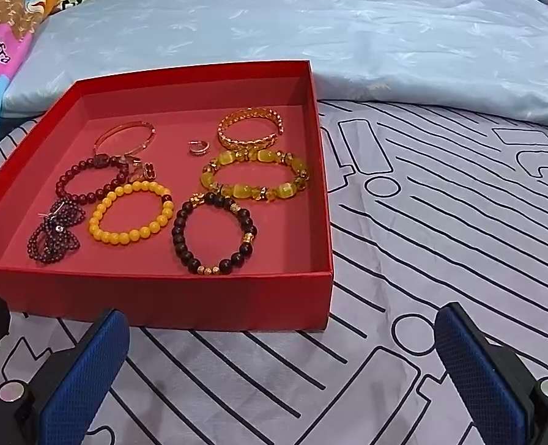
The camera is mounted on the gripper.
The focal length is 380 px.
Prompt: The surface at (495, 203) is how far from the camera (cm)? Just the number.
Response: 24.8

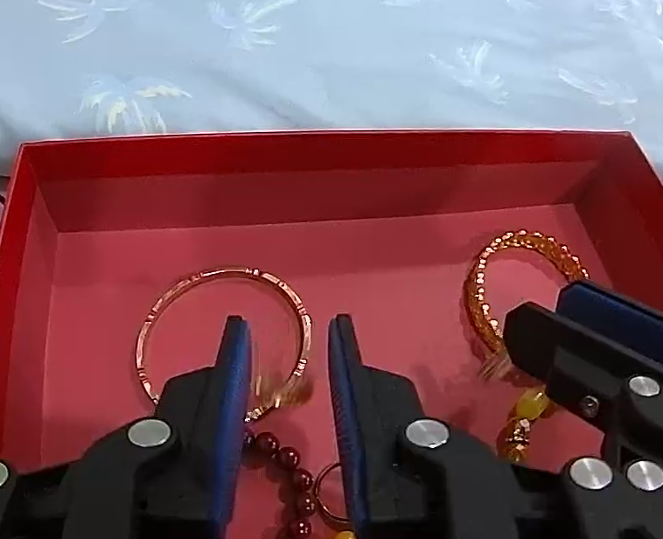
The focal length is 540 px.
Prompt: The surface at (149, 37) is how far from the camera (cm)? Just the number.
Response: 20.4

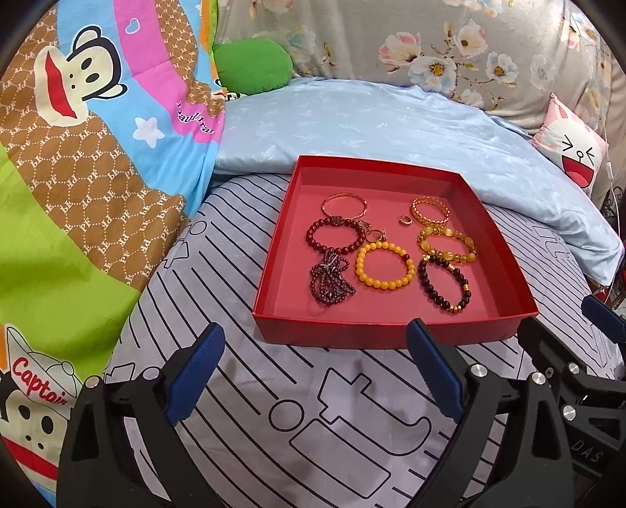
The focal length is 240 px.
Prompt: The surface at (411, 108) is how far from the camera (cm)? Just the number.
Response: 62.1

